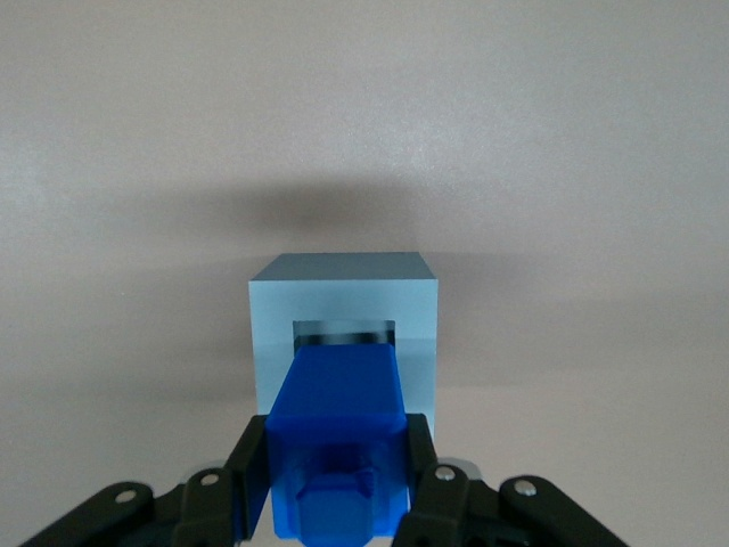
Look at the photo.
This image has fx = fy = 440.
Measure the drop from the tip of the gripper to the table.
14 cm.
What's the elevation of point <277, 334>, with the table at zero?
8 cm.
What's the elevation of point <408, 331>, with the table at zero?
8 cm.
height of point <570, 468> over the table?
0 cm.
